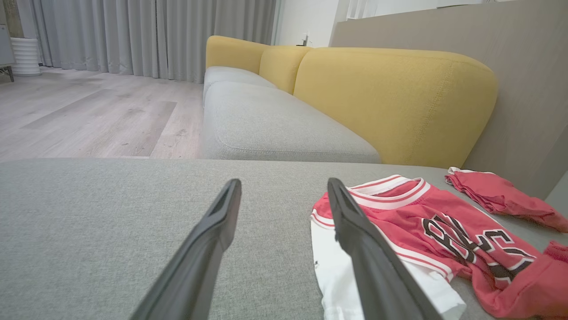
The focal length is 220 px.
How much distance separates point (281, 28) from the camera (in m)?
2.88

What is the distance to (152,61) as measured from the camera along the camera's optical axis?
9.795 ft

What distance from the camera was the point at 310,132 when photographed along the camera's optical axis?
0.69m

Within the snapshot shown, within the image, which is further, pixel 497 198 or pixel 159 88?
pixel 159 88

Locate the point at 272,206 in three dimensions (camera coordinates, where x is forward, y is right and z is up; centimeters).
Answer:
(27.8, -1.6, -4.7)

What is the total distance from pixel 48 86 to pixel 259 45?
212.7 centimetres

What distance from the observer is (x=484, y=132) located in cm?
74.0

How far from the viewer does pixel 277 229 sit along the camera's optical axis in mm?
243

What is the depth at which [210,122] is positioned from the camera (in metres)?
0.76

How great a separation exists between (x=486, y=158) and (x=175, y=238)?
0.98 m

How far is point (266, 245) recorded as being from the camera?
22.0 centimetres

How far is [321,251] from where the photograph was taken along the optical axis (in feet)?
0.71

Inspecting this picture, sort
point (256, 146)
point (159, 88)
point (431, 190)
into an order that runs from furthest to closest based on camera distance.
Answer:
point (159, 88), point (256, 146), point (431, 190)

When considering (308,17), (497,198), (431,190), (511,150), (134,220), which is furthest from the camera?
(308,17)

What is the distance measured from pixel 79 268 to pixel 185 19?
3658mm

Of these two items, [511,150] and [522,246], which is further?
[511,150]

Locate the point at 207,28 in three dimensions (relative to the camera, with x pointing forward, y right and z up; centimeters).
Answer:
(301.4, -109.2, 200.5)

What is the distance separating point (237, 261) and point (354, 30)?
5.615 ft

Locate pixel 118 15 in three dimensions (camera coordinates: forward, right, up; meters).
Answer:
(2.635, -2.127, 1.974)

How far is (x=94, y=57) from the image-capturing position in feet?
9.04

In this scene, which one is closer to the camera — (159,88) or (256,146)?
(256,146)

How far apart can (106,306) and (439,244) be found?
1.016 feet

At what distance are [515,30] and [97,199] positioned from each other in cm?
116.2
